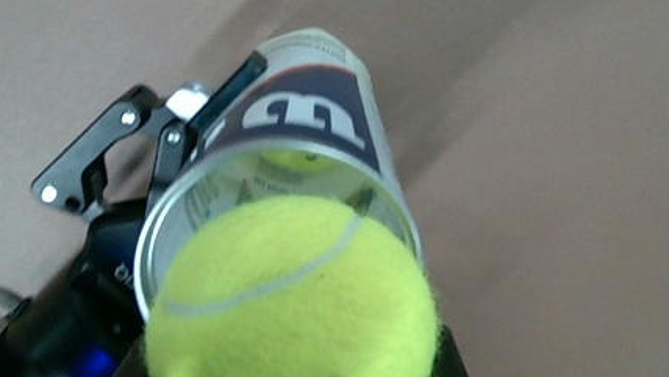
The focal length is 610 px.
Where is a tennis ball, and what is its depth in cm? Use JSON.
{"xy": [293, 324], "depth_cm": 11.7}
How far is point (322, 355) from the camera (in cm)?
11.6
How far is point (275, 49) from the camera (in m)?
0.284
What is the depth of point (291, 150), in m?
0.163
